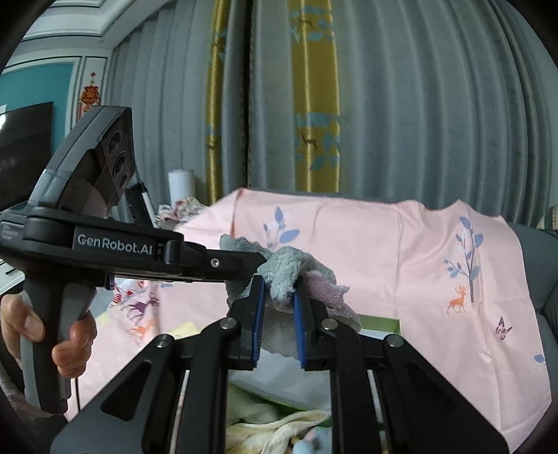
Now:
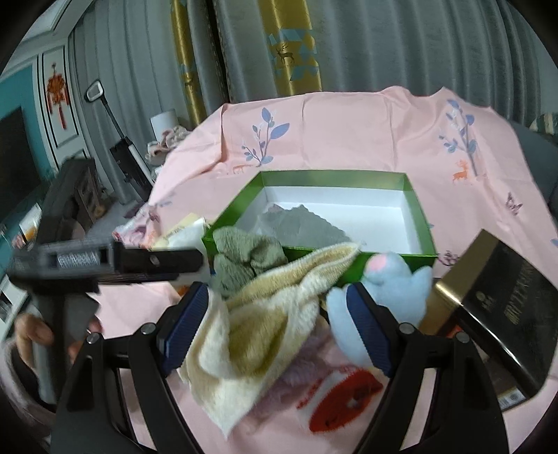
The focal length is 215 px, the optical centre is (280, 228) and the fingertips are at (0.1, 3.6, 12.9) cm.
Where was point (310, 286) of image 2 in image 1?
[282, 434]
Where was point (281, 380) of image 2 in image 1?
out of view
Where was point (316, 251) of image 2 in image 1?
[291, 416]
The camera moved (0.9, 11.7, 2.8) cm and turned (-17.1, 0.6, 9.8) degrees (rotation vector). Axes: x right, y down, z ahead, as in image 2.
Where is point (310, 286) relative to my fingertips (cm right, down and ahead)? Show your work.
Same point in image 1: (282, 434)
Lens distortion: too large to triangulate
Depth: about 18.1 cm
Right of the camera: about 2.7 cm
Down from the camera: about 5.1 cm
Offset = (right, down, depth) - fingertips = (2.7, 5.1, 18.1) - (0.1, 3.6, 12.9) = (2.6, 1.5, 5.2) cm
If I closed now, would that point be between the fingertips? no
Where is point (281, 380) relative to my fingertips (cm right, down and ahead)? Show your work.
Same point in image 1: out of view, so can't triangulate
Depth: about 13.5 cm
Right of the camera: about 0.1 cm
Down from the camera: about 11.8 cm
Offset = (right, down, depth) - fingertips = (0.1, 11.8, 13.5) - (0.1, 3.6, 12.9) = (0.0, 8.2, 0.6) cm
If I closed now, would that point be between the fingertips? no
